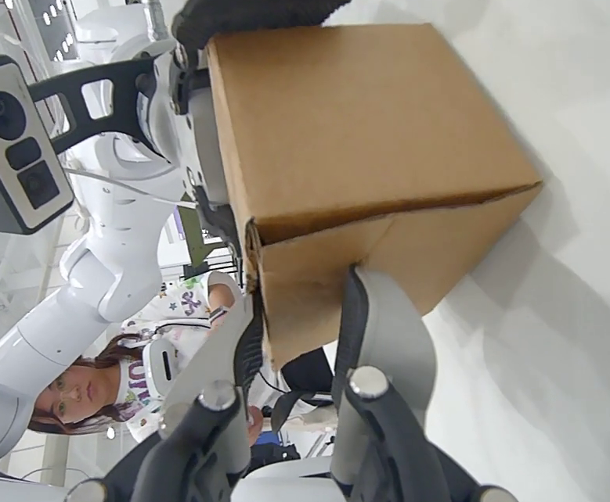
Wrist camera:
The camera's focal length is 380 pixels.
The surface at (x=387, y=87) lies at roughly 122 mm from the camera.
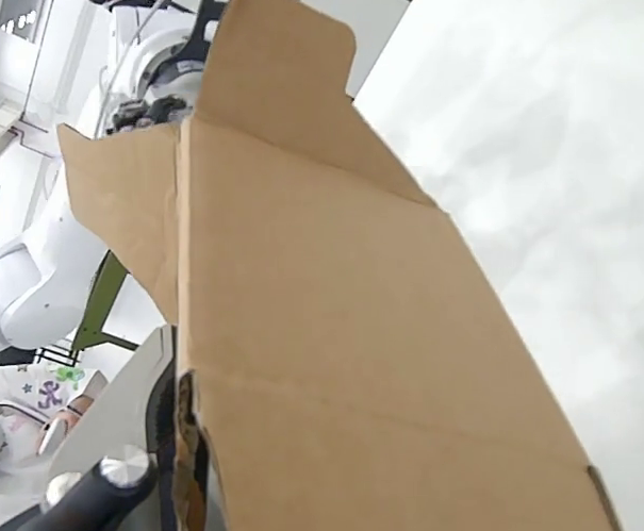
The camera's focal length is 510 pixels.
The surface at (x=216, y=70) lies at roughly 130 mm from the camera.
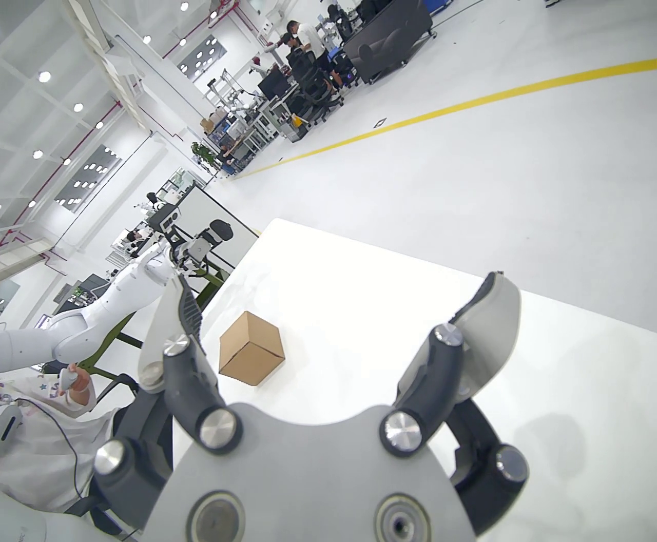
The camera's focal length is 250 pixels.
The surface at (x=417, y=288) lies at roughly 338 mm from the camera.
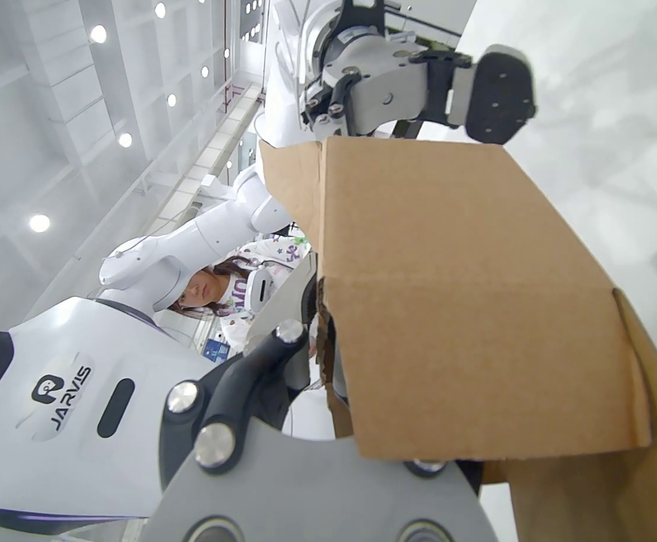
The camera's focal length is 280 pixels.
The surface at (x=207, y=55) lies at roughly 5275 mm from the camera.
